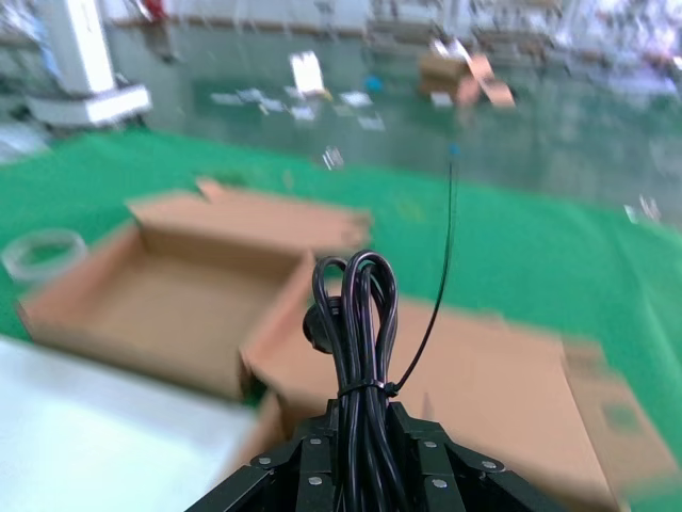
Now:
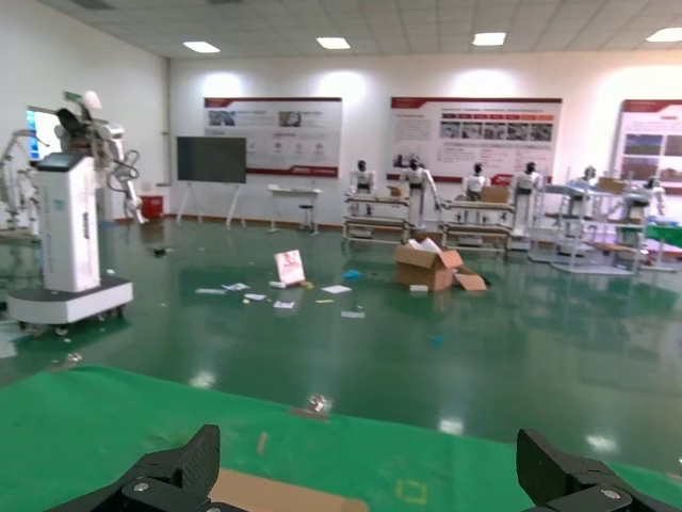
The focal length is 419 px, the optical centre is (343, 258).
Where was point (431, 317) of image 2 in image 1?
[451, 129]
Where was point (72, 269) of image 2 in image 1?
[84, 67]
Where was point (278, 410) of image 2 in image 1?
[300, 160]
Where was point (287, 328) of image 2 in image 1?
[305, 134]
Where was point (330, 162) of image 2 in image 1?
out of view
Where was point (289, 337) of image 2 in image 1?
[307, 143]
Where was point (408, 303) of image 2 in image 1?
[429, 115]
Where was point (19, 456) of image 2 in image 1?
[93, 180]
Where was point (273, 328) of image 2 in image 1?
[291, 134]
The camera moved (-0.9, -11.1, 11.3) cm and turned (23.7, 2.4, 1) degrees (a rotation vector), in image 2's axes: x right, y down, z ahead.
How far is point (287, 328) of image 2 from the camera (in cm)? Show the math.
Same point in image 1: (305, 134)
Lens distortion: small
With the camera's turn undone = (305, 134) rotated by (-23.7, -2.4, -1) degrees = (288, 312)
Disparity in y = 312 − 328 = -16 px
Pixels from centre = 312 − 258 = 54 px
Depth = (focal length × move down − pixels from centre × move ahead) / disparity = (419 × (-11.1) − 54 × 11.3) / (-16) = (-4650.9 − 610.2) / (-16) = -5261.1 / (-16) = 328.8 cm
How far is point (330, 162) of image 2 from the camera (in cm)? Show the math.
Same point in image 1: out of view, so can't triangulate
Estimated depth ≈ 809.3 cm
